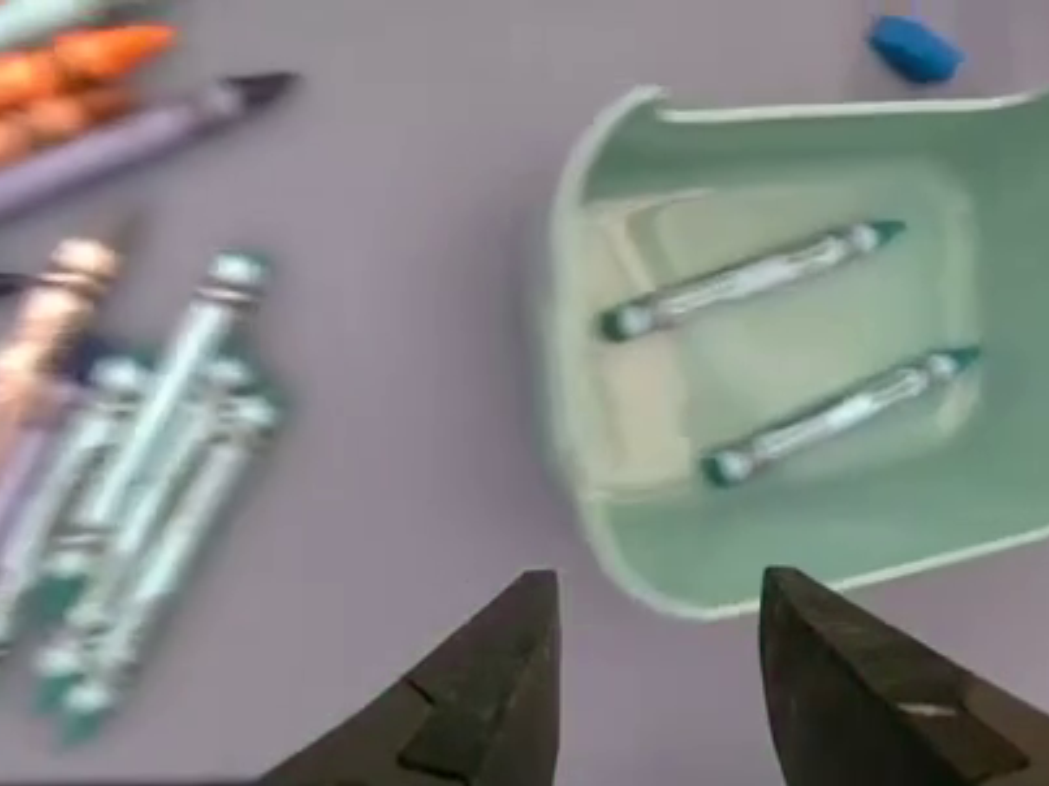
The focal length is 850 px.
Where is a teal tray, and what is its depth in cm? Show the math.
Location: (881, 563)
Opposite edges: (857, 105), (873, 581)
Size in the image = √((873 − 857)² + (581 − 105)²) = 476 px
Actual size ≈ 10.8 cm
Distance = focal length × actual size ÷ size in the image = 850 × 10.8 ÷ 476 = 19.3 cm
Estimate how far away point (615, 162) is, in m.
0.196
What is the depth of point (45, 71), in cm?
16.5
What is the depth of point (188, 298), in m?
0.185
